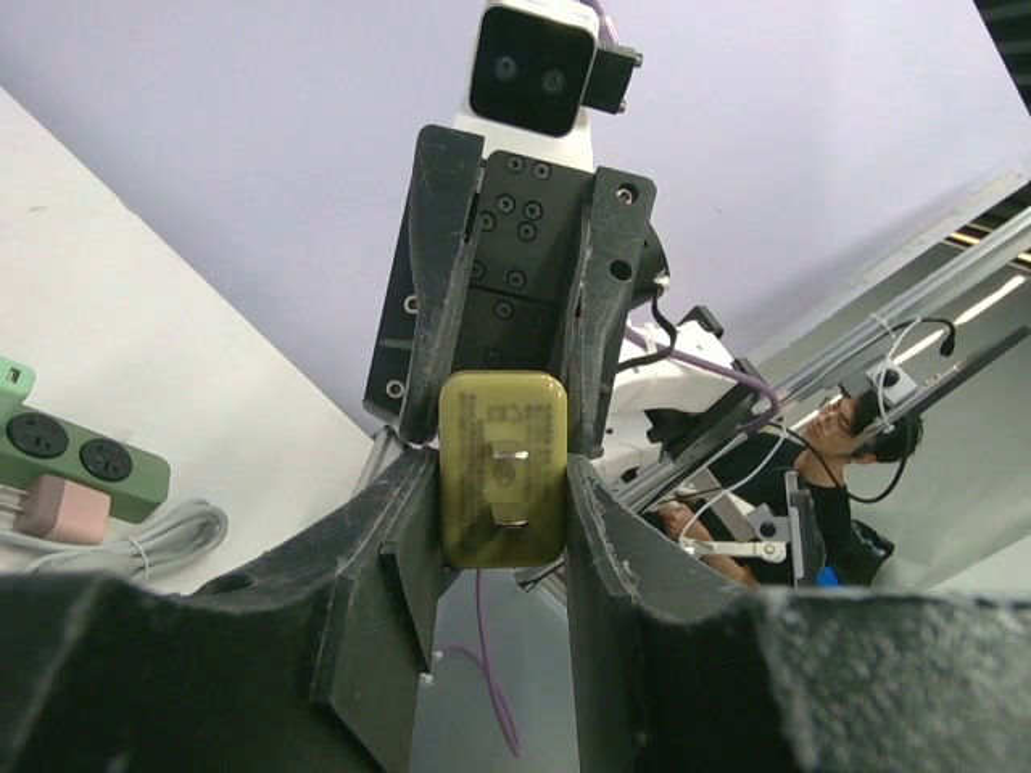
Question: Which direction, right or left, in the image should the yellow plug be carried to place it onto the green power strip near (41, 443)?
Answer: left

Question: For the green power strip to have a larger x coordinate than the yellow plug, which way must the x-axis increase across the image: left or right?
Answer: left

